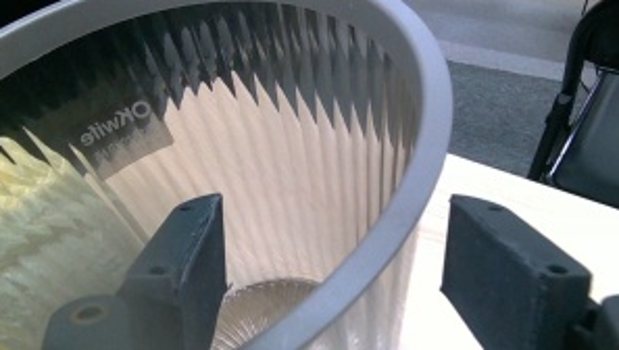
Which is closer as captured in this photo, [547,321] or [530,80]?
[547,321]

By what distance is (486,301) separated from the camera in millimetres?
84

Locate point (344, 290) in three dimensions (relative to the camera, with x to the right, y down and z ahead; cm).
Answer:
(0.6, 2.1, 8.3)

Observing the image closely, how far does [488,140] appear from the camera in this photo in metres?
1.358

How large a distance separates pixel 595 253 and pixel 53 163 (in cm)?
38.8

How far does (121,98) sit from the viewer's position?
0.766 ft

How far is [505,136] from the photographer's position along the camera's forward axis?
136.1 cm

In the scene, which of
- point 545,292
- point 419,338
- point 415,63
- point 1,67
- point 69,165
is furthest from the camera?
point 419,338

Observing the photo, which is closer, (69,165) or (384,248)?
(384,248)

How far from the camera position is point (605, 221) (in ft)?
1.249

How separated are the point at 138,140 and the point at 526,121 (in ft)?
4.507

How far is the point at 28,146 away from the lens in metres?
0.214

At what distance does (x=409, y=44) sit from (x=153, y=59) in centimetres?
14.1

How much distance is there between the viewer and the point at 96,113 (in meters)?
0.230

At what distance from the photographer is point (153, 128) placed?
24.3cm

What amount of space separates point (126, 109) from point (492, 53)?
1.634 m

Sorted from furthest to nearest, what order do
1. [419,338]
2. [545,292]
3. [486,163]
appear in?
1. [486,163]
2. [419,338]
3. [545,292]

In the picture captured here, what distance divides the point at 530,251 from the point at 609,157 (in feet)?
2.578

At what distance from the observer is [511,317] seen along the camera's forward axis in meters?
0.077

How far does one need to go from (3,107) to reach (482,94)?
1.489 metres

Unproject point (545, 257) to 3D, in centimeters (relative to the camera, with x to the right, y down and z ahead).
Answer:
(3.9, 1.4, 7.5)

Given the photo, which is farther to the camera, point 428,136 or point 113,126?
point 113,126

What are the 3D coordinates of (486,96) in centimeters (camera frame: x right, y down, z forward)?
(57.0, -25.1, 149.2)
